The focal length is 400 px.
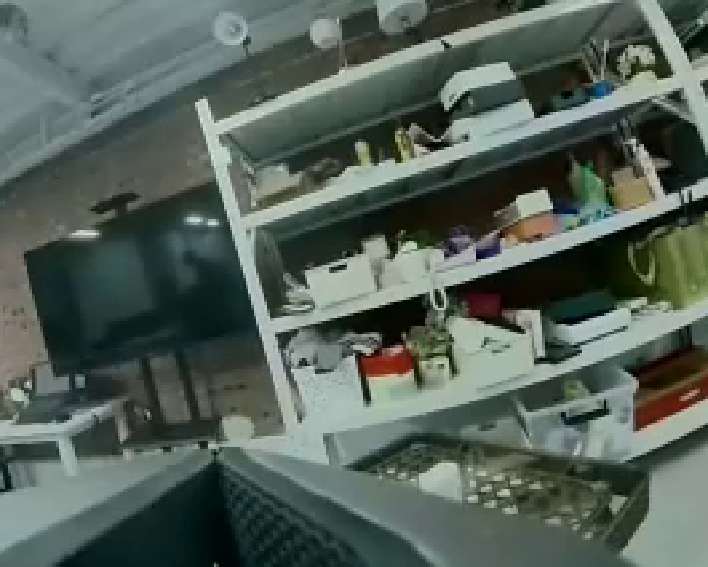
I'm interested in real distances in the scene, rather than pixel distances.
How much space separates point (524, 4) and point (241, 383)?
94.69 inches

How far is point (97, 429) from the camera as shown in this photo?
73.39 inches

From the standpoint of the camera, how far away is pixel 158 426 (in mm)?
1745

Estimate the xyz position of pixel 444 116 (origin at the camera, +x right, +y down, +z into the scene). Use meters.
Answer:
(0.494, -0.836, 2.041)

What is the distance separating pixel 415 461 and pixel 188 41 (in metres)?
2.615

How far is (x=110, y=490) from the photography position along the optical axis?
0.077 m

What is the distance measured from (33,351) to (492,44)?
3.220m

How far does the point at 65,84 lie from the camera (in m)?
1.860

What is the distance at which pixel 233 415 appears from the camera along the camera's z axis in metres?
2.180

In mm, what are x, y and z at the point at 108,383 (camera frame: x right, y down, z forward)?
(-1469, 658, 2139)

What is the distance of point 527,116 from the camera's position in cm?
142.3

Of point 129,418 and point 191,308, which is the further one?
point 129,418

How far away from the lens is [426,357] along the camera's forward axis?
1.667 metres

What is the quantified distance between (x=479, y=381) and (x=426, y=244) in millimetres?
538

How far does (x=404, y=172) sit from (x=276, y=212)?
495 millimetres

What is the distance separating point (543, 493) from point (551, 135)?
4.668ft

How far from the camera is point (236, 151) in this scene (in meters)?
1.776

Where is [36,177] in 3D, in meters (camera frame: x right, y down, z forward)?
(-2.188, -0.746, 2.171)

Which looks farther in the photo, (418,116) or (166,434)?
(418,116)

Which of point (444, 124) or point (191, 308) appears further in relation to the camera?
point (444, 124)

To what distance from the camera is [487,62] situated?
5.797 feet
